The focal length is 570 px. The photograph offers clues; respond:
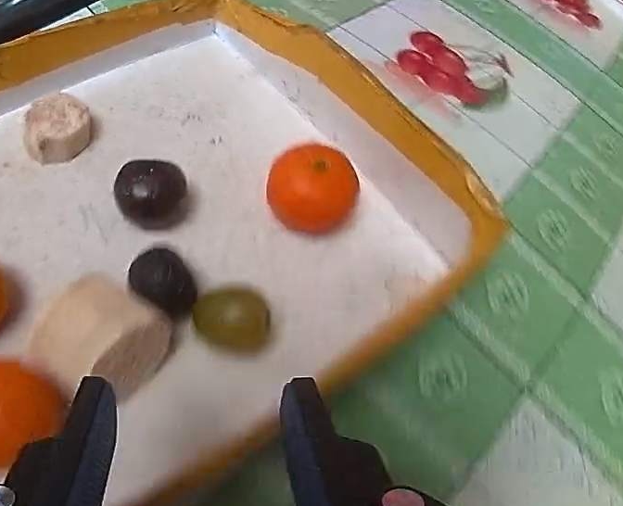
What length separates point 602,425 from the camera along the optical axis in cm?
20.9

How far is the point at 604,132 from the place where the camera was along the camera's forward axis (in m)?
0.317

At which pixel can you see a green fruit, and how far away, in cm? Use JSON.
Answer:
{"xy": [233, 316], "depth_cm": 18.2}

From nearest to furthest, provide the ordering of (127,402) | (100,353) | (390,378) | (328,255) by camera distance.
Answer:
1. (100,353)
2. (127,402)
3. (390,378)
4. (328,255)

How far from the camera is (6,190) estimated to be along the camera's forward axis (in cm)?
20.7

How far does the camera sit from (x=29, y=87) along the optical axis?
228 millimetres

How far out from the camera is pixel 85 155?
22.5cm

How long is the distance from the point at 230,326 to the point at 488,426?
10.3 centimetres

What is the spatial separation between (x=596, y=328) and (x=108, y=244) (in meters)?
0.212

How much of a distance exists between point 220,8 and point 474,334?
0.192m

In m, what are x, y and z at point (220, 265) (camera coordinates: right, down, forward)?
(-0.034, 0.005, 0.209)

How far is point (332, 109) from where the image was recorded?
24.3 centimetres

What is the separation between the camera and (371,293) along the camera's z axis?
0.216 m

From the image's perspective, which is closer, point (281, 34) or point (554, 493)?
point (554, 493)

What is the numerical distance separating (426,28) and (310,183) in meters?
0.184

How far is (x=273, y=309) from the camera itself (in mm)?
204

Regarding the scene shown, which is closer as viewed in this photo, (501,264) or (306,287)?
(306,287)

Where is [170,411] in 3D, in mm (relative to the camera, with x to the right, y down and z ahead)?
(-44, 52, 176)
